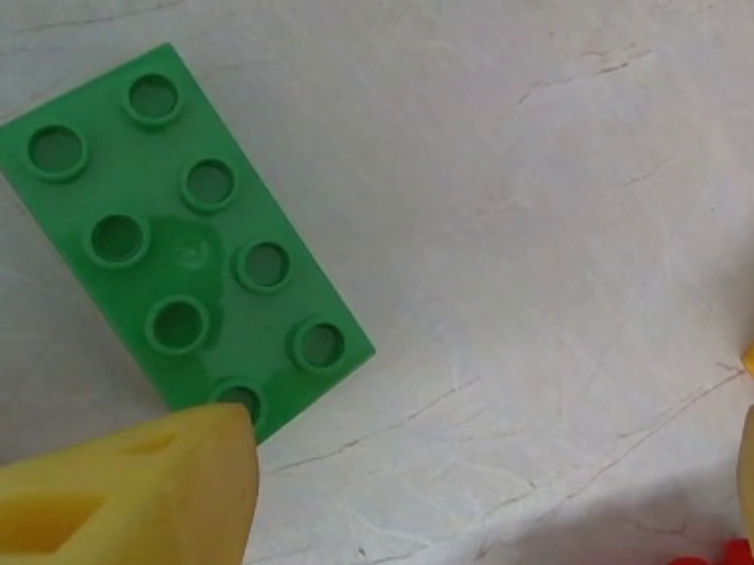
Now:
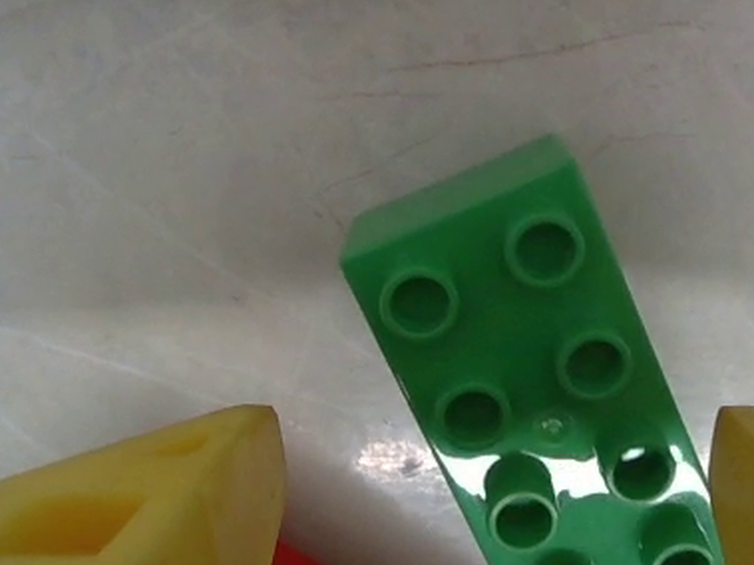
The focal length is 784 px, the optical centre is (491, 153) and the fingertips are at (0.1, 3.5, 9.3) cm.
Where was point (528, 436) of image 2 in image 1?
[169, 258]
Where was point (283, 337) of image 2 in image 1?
out of view
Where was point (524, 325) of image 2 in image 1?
[152, 173]
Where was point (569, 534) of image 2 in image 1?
[221, 334]
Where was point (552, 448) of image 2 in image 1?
[191, 267]
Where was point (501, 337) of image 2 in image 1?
[133, 180]
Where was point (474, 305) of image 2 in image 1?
[105, 151]
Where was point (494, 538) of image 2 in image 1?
[153, 340]
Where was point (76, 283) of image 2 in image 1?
out of view
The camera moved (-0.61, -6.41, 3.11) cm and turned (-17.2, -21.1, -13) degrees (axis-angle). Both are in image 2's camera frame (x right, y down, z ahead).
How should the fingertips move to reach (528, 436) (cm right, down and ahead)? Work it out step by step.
Match in image 1: (169, 258)
Lens distortion: small
With the camera's turn undone = (169, 258) rotated by (17.2, 21.1, 13) degrees = (484, -18)
Parallax in y = -18 - 436 = -454 px
Pixels from centre = -18 - 153 = -171 px
Depth = (focal length * move down - pixels from centre * move ahead) / parallax = (784 * (-6.41) - (-171) * 3.11) / (-454) = (-5025.44 - (-531.81)) / (-454) = -4493.63 / (-454) = 9.9 cm
Right of the camera = (x - centre x) * depth / focal length = (528 - 491) * 9.9 / 784 = 0.5 cm
Down from the camera = (y - centre y) * depth / focal length = (436 - 153) * 9.9 / 784 = 3.6 cm
From the fingertips = (right, down, depth) - fingertips = (0.5, 3.6, 9.9) - (0.1, 3.5, 9.3) = (0.4, 0.1, 0.6) cm
Would closing now pinch that exact spot? maybe
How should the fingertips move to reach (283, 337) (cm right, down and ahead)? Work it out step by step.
Match in image 1: out of view, so can't triangulate
Depth ~ 11.6 cm
Right of the camera = (x - centre x) * depth / focal length = (283 - 491) * 11.6 / 784 = -3.1 cm
Down from the camera = (y - centre y) * depth / focal length = (337 - 153) * 11.6 / 784 = 2.7 cm
From the fingertips = (right, down, depth) - fingertips = (-3.1, 2.7, 11.6) - (0.1, 3.5, 9.3) = (-3.2, -0.8, 2.3) cm
Would closing now pinch that exact spot? no
